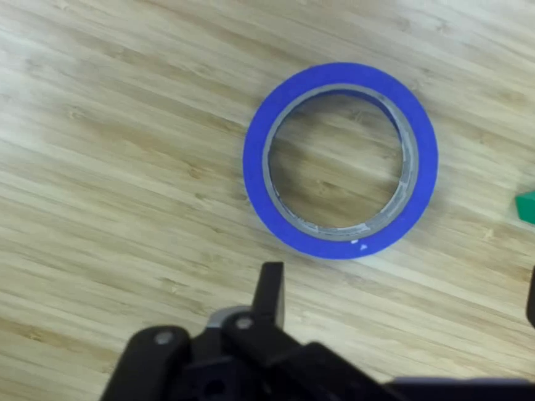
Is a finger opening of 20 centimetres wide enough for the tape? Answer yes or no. yes
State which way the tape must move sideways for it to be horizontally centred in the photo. left
